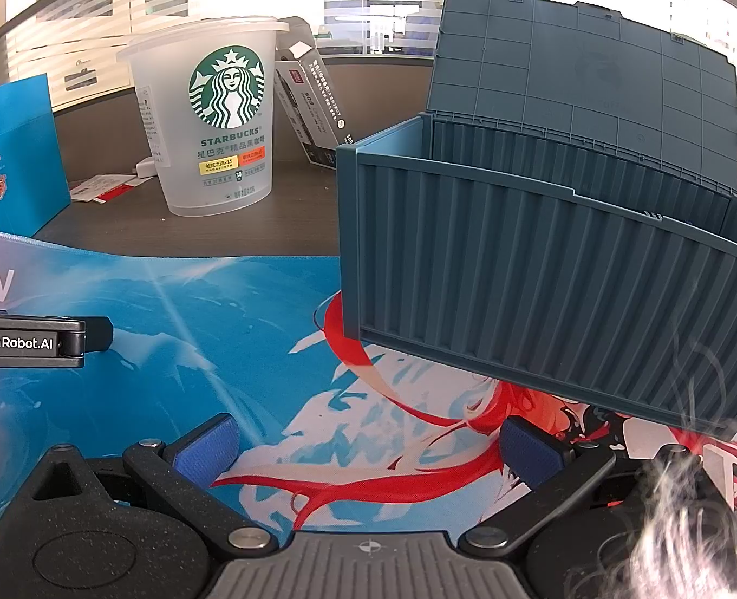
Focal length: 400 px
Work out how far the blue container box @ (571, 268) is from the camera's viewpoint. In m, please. 0.135
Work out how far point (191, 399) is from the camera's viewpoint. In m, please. 0.165
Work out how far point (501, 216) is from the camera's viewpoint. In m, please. 0.138
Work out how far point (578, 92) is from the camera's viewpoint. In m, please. 0.193
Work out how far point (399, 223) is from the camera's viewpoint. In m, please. 0.157
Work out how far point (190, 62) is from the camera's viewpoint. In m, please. 0.255
